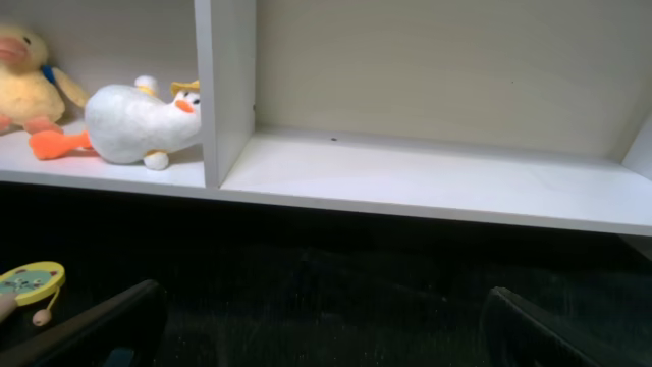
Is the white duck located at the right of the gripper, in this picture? no
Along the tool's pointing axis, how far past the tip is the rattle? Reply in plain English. I'd say 133 millimetres.
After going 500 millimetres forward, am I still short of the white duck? no
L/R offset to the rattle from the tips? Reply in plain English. From here, 253 millimetres to the left.
